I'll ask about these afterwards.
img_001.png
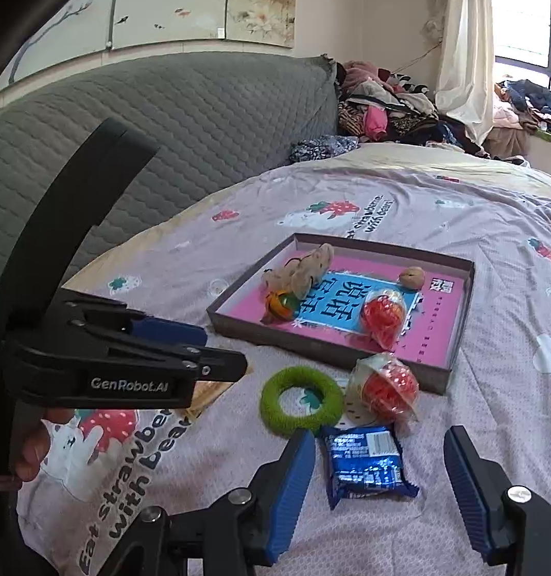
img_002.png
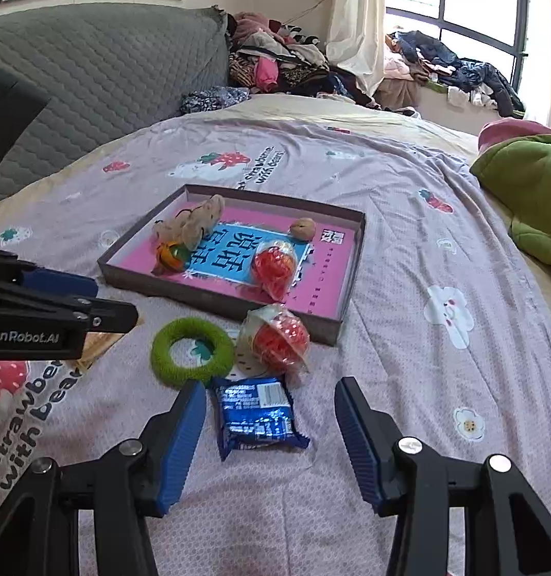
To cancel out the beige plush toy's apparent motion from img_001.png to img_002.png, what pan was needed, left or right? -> left
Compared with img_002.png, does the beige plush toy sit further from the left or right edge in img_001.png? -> left
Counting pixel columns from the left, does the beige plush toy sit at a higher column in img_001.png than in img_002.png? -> yes
